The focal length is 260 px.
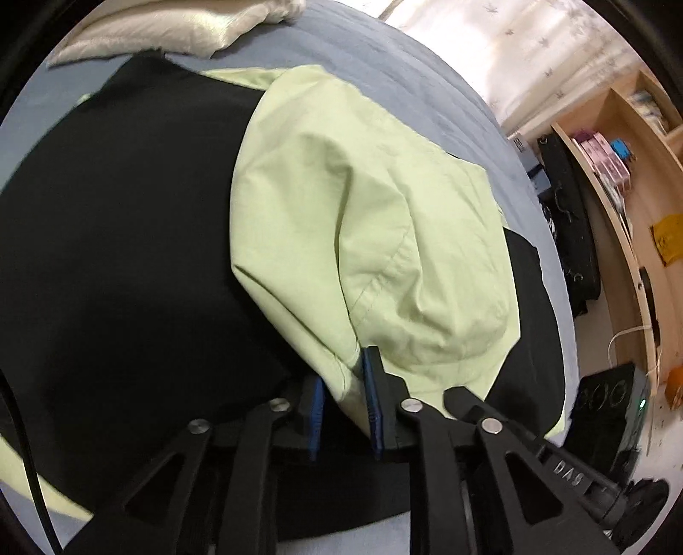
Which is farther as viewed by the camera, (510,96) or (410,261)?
(510,96)

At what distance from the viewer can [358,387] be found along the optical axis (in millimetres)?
110

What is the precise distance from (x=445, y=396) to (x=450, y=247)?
0.091 meters

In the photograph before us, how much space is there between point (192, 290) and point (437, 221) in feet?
0.471

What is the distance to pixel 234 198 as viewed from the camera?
112 mm

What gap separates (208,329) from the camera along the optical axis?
0.097 metres

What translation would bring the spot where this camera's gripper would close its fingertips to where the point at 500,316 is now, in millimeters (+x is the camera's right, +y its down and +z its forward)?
(114, -16, 30)

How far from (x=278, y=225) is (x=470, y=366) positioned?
0.481ft

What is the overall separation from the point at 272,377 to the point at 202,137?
0.437 ft

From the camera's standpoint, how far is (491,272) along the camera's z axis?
174 mm

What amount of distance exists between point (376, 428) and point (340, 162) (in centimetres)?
12.0

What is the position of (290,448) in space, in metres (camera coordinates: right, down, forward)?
(-0.014, 0.045, 0.064)

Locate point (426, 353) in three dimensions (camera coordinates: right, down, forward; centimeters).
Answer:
(4.6, 3.4, 13.2)

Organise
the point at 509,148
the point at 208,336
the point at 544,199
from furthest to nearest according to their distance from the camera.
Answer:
the point at 544,199 → the point at 509,148 → the point at 208,336

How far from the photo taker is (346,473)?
0.102 meters

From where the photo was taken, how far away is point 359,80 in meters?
0.254

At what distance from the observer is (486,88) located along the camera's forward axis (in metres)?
0.746

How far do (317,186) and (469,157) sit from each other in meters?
0.326

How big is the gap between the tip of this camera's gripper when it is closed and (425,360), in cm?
4.7

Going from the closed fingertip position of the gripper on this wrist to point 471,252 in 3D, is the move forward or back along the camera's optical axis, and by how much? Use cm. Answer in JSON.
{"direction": "forward", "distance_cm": 3.7}

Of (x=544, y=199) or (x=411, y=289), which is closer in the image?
(x=411, y=289)

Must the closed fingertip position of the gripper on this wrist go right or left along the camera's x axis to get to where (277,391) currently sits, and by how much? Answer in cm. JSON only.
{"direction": "left", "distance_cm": 2.6}

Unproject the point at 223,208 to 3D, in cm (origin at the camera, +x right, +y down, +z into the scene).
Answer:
(-5.6, -3.9, 11.4)

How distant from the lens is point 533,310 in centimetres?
26.3

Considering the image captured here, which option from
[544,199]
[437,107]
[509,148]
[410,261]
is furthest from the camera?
[544,199]

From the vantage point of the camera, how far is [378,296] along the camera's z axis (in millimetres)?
124
